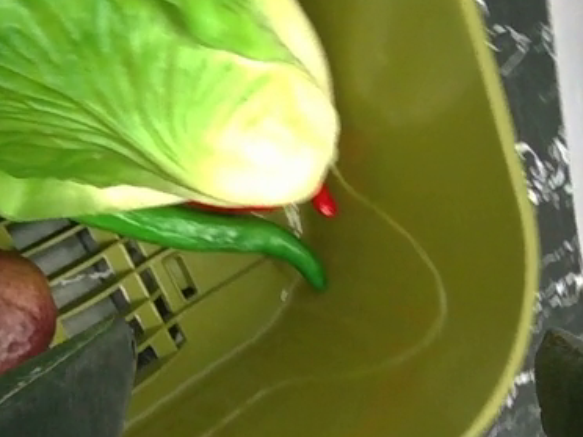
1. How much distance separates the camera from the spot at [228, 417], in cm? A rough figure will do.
31 cm
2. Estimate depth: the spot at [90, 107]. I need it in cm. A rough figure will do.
21 cm
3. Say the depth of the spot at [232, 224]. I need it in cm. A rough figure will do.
33 cm
